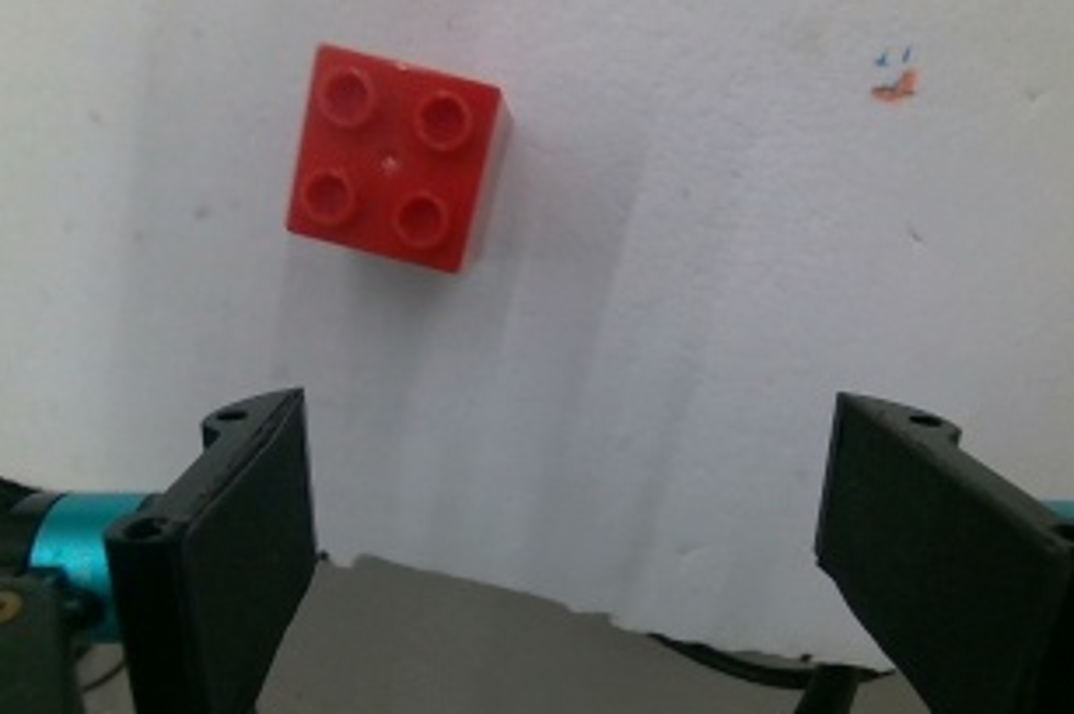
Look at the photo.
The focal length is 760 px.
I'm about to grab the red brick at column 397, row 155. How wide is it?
Maybe 3.0 centimetres.
